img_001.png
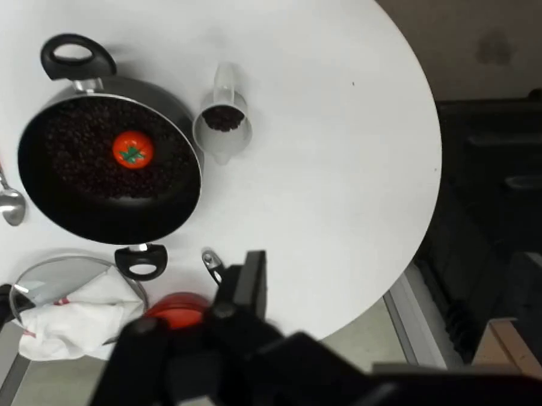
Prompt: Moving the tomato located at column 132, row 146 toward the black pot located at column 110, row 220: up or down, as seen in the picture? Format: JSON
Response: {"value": "down"}

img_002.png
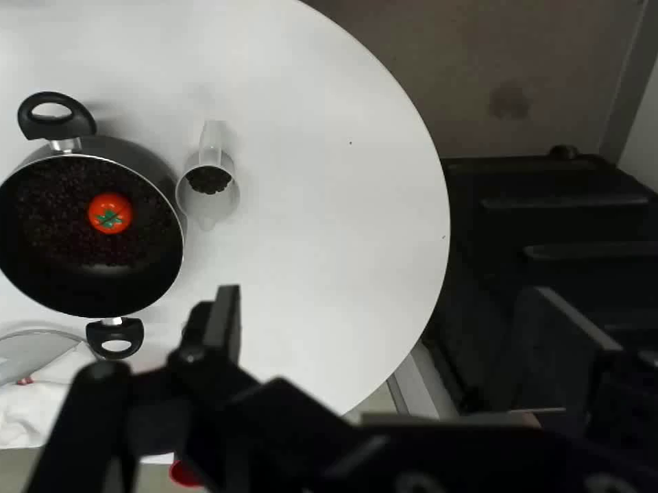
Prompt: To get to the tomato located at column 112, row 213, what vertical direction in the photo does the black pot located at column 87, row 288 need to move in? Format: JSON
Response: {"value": "up"}

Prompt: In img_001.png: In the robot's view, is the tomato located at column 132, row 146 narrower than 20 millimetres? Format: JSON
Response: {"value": false}

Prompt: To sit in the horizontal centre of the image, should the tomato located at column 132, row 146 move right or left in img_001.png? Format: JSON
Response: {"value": "right"}

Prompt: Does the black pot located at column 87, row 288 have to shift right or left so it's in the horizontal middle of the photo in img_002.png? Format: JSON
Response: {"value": "right"}

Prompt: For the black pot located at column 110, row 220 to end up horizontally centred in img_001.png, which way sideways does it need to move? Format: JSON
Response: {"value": "right"}

